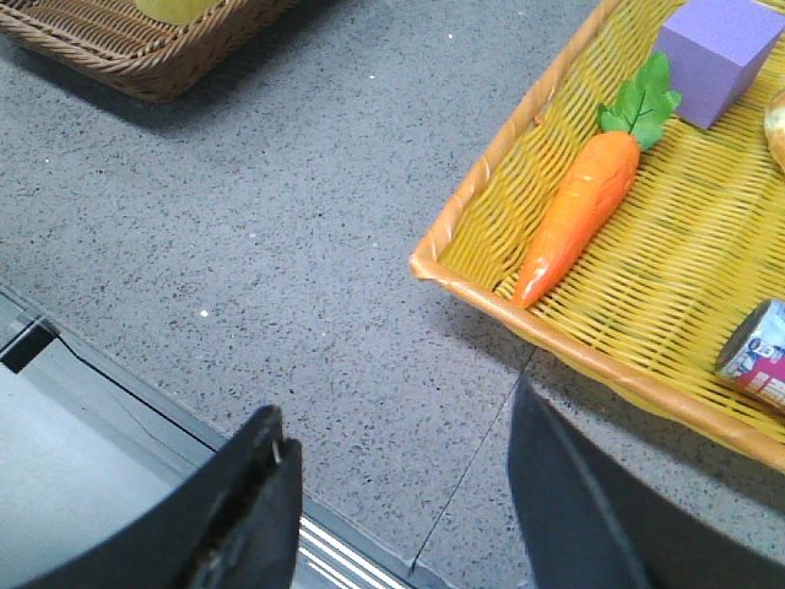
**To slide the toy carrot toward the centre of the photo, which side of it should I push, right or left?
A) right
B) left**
A

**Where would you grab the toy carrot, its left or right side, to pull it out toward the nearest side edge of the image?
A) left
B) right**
B

